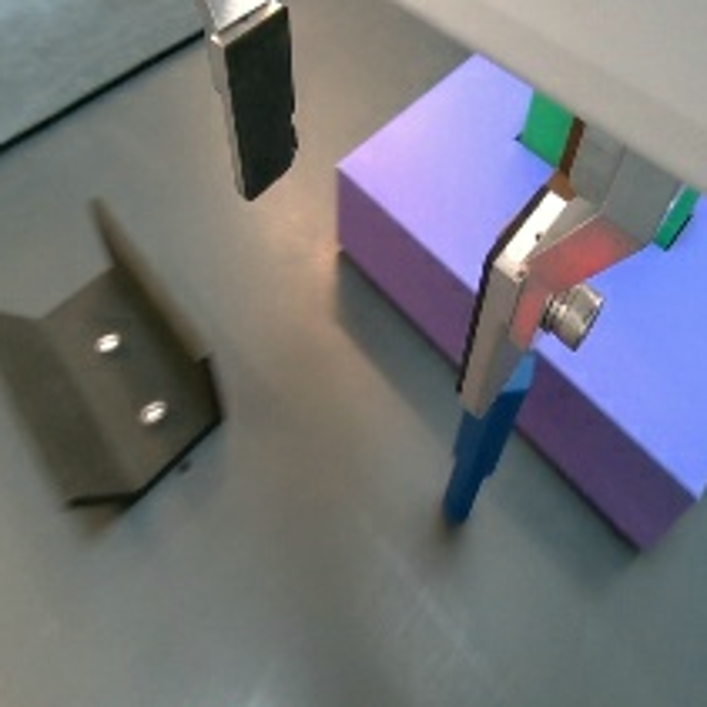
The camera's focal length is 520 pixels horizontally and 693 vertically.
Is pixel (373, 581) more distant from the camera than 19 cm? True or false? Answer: True
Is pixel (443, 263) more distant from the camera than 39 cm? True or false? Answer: False
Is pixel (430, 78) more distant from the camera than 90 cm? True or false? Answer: False
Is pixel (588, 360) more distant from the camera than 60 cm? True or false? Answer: False
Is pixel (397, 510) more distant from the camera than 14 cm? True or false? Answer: True
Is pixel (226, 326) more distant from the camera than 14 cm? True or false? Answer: True
